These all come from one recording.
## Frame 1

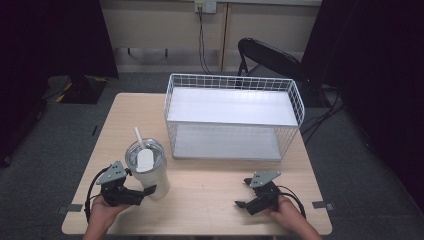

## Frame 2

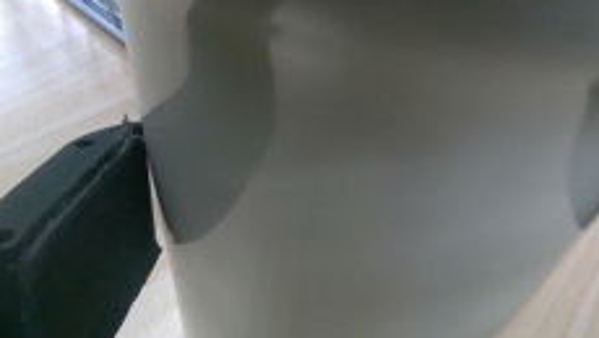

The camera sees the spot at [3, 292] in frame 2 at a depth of 0.066 m.
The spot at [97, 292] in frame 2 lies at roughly 0.081 m from the camera.
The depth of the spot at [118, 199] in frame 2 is 0.084 m.
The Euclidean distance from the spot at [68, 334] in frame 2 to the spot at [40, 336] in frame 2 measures 0.006 m.
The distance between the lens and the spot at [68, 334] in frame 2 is 0.075 m.
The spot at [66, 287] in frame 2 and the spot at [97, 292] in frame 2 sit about 0.008 m from each other.
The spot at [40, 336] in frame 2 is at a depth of 0.070 m.
